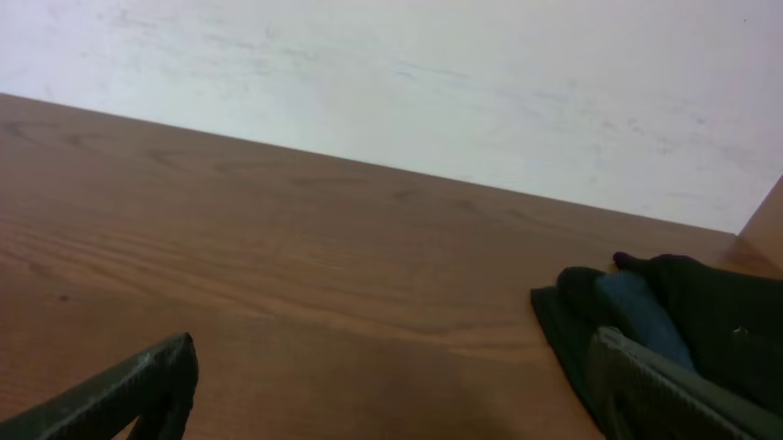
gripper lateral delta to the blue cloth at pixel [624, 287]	9 inches to the right.
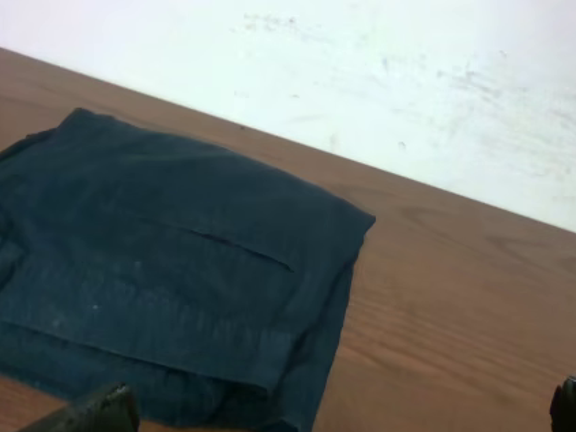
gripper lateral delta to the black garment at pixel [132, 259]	5 inches to the left.
